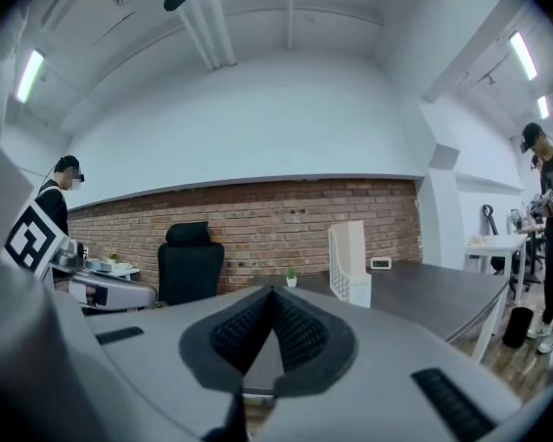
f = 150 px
Could you estimate how far point x=229, y=116 is from the camera? Report lengths in centimeters. -> 95.9 cm
Need depth of the file holder at pixel x=349, y=264 from the camera. Report lengths in centimeters. -> 47.7 cm
Who's farther from the camera here, point x=334, y=220 or point x=334, y=237? -> point x=334, y=220
Calculate the distance from point x=229, y=116 to the file holder at pixel x=349, y=264. Report lengths in centimeters. -> 124.0 cm
Depth to point x=282, y=267, please. Report lengths in centimeters. -> 99.6 cm
How far apart, point to point, are point x=307, y=133 and point x=334, y=237? Report lengths in centimeters. -> 75.7 cm
Point x=261, y=135 is how far from the camera? Report lengths in centimeters. -> 93.9 cm
Distance between point x=261, y=135 and point x=310, y=98 please
Report lengths in centimeters. -> 55.2 cm
